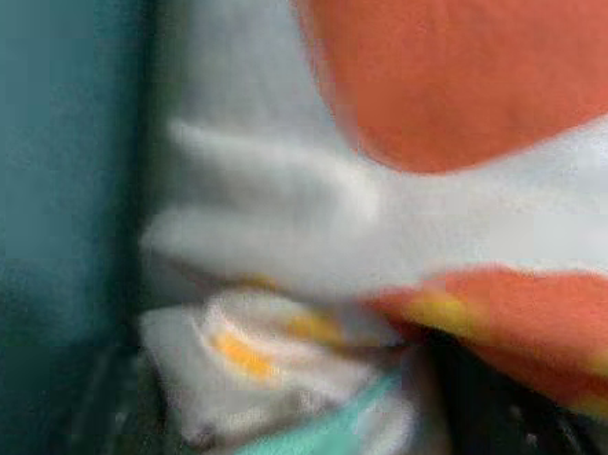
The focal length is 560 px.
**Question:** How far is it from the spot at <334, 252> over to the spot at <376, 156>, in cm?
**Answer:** 1.5 cm.

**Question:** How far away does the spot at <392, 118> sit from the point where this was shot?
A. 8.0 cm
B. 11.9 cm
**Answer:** A

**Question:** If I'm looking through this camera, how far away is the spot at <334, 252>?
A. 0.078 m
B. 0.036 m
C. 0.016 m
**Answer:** A

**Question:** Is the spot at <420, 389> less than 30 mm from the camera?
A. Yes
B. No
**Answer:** B

